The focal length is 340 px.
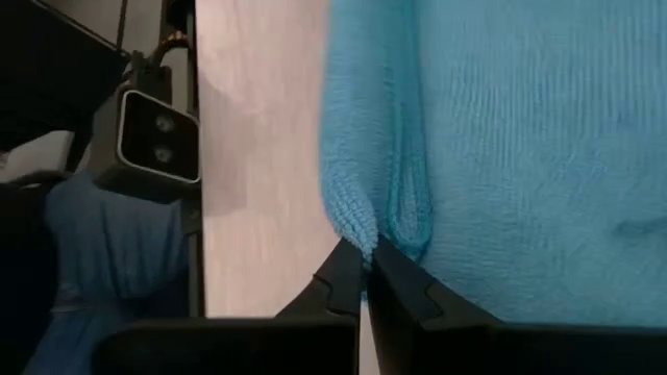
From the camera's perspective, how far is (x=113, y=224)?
41.5 centimetres

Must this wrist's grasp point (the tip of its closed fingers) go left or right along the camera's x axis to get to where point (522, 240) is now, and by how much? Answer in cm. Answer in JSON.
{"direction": "right", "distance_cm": 5.0}

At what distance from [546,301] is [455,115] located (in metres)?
0.07

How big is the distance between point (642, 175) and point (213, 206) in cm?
17.6

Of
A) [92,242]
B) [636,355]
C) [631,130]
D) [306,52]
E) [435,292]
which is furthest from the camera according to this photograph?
[92,242]

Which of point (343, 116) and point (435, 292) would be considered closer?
point (435, 292)

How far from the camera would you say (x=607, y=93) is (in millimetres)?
112

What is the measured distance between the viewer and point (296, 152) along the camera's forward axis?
0.526ft

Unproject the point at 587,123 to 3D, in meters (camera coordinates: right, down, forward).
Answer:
(0.085, -0.022, 0.112)

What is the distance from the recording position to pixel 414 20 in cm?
15.0

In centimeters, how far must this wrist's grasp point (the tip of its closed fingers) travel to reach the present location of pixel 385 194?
2.1

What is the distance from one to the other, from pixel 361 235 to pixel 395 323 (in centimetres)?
3.3

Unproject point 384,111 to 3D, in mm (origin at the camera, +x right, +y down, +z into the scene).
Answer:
(19, -30, 132)

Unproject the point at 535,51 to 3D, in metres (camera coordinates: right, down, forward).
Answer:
(0.075, -0.052, 0.126)

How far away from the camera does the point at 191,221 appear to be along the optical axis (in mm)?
179

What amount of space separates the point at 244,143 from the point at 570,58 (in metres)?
0.15

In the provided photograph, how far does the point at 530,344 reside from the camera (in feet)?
0.11

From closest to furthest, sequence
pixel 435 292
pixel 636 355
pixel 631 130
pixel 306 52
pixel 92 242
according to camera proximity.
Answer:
1. pixel 636 355
2. pixel 435 292
3. pixel 631 130
4. pixel 306 52
5. pixel 92 242

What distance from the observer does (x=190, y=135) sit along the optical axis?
18.8cm

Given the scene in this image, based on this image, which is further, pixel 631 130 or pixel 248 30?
pixel 248 30

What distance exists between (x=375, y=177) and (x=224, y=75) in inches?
5.19

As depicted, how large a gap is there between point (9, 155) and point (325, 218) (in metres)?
0.71

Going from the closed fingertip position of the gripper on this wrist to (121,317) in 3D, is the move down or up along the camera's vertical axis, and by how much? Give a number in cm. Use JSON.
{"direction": "down", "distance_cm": 14.2}

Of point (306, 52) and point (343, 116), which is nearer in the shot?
point (343, 116)

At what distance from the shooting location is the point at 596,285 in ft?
0.33

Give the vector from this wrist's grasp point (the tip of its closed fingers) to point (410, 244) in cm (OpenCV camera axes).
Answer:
(1.5, 0.1, 0.7)

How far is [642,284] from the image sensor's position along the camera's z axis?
9.5 cm
